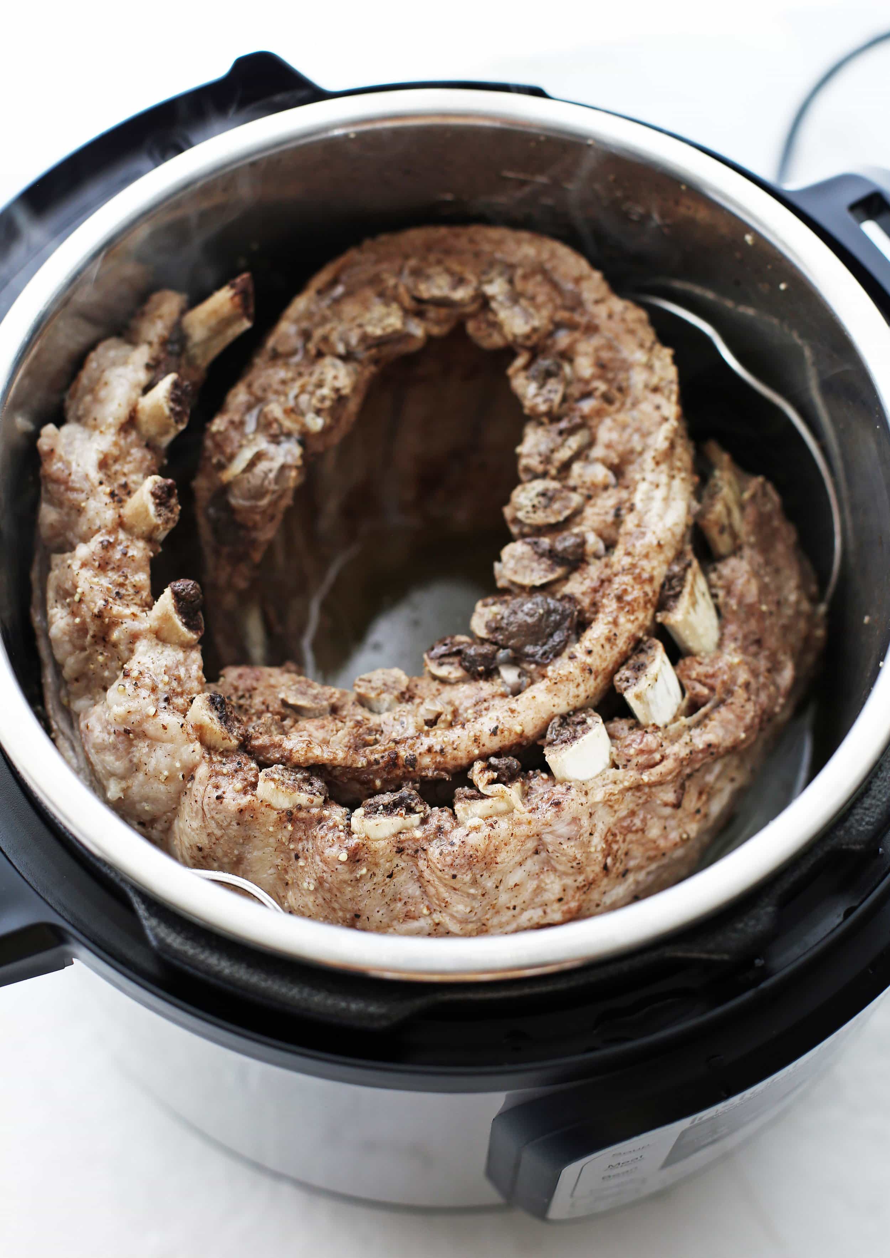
Input: What does the seasoned pork rib at [490, 687] measure across, in inches?
Output: 8.1 inches
Input: How far off is the seasoned pork rib at [490, 687] from whoever took this picture, in inches?
Output: 18.4 inches
